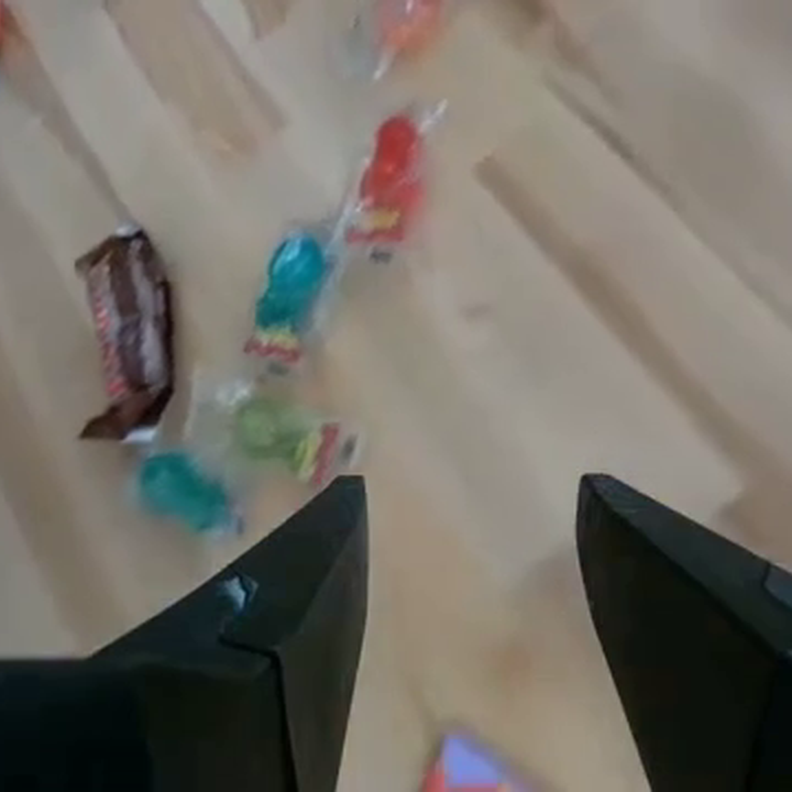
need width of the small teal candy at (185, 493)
About 2.2 cm

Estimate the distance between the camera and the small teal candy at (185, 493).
About 28.5 cm

